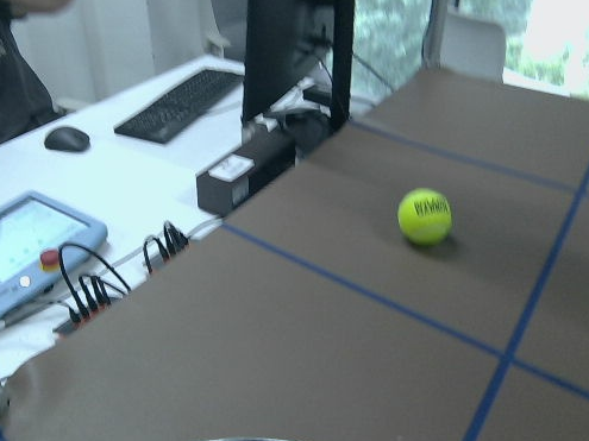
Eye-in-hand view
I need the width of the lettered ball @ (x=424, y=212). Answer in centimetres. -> 6.7 centimetres.
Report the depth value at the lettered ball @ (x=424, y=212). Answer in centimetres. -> 72.2 centimetres.
